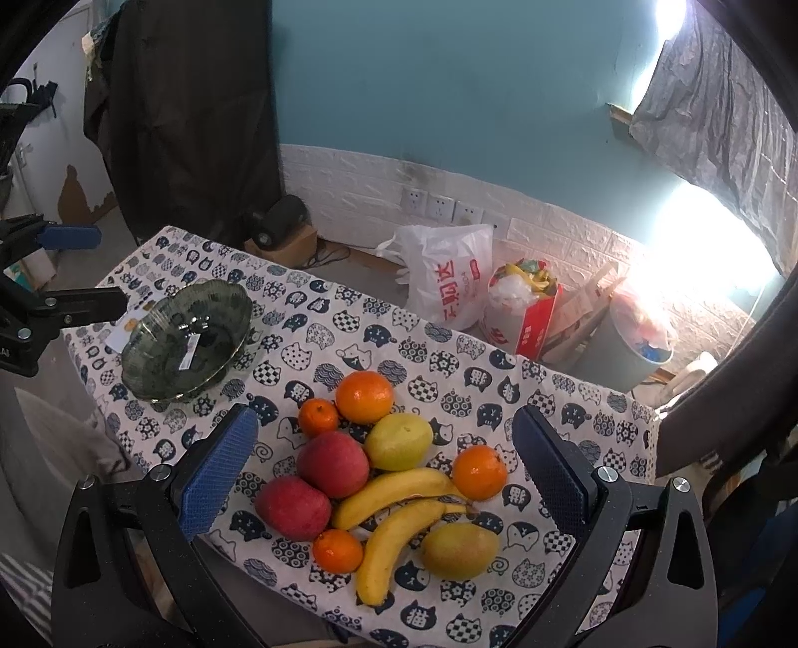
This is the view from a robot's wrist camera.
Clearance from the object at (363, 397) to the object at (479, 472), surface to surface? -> 93 mm
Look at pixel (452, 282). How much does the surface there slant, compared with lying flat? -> 59°
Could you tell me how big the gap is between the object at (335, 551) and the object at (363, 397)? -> 125 mm
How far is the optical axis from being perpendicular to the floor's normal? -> 51°
